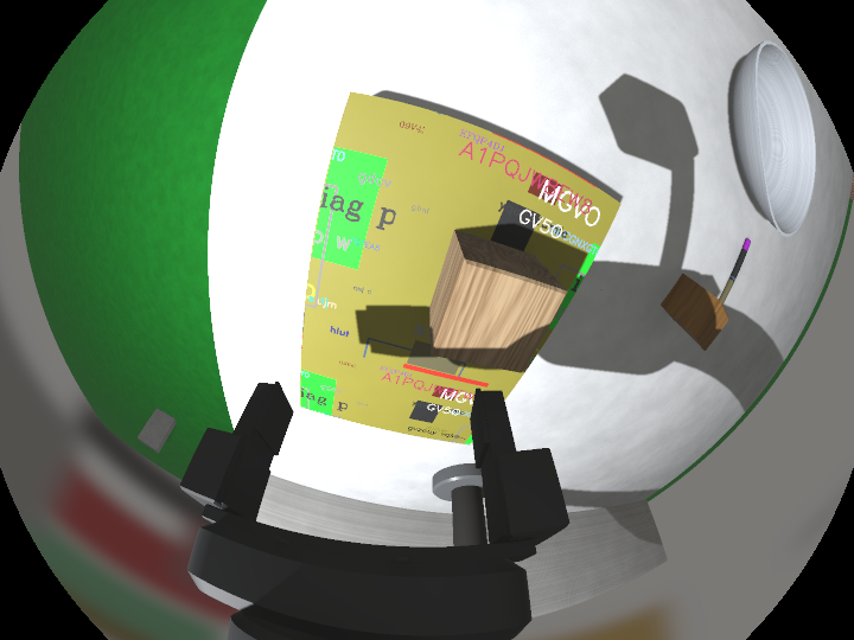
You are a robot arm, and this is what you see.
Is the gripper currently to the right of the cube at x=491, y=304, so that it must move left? no
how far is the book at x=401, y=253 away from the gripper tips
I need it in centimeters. 7.9 cm
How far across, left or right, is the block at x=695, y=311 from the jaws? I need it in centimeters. 23.7 cm right
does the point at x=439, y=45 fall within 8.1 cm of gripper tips no
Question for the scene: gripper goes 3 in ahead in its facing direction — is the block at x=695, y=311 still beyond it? no
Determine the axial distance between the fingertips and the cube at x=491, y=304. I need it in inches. 0.7 in
